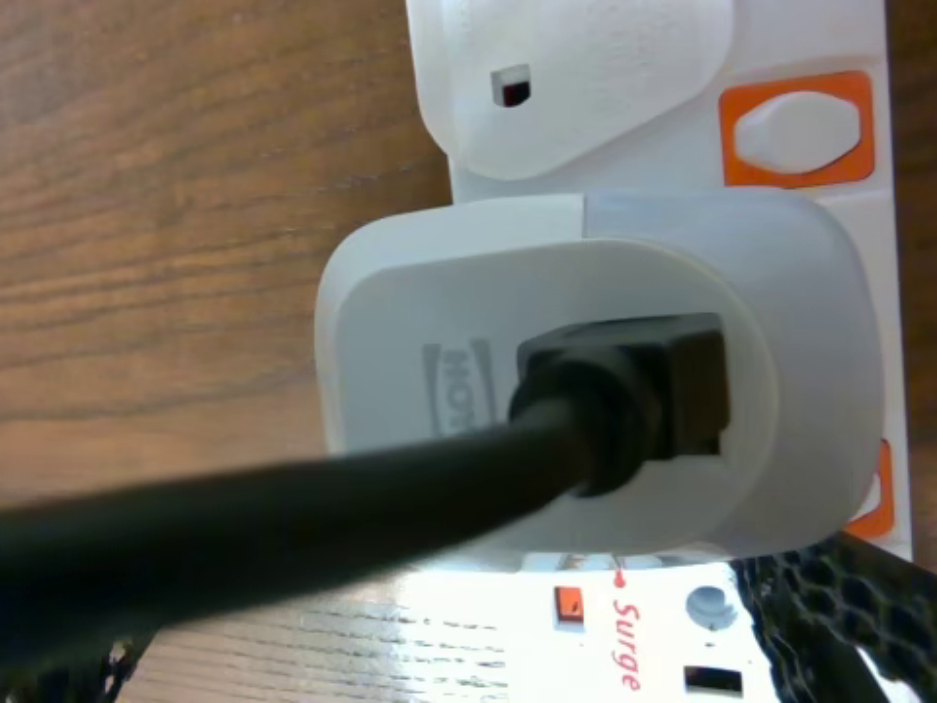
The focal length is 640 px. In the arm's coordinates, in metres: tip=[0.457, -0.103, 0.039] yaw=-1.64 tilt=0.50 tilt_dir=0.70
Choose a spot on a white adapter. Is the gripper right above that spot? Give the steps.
White adapter: pixel (453, 282)
Going straight down, the gripper lands at: (484, 489)
Offset right in the image ≈ 0.011 m (measured parallel to the ground, though from here the point appears left of the landing spot)
Offset up in the image ≈ 0.044 m
Image right, in the arm's axes = (cos(yaw), sin(yaw)) = (cos(-1.64), sin(-1.64)) = (-0.069, -0.998)
Image up, in the arm's axes = (-sin(yaw), cos(yaw)) = (0.998, -0.069)
Move = offset right × image right + offset up × image up = 0.011 × (-0.069, -0.998) + 0.044 × (0.998, -0.069) = (0.043, -0.014) m
Target = tip + move = (0.457, -0.103) + (0.043, -0.014) = (0.500, -0.117) m
Distance to move = √(0.043² + (-0.014)²) = 0.045 m
Lined up (within 0.02 m)? 0.045 ≥ 0.02, so no
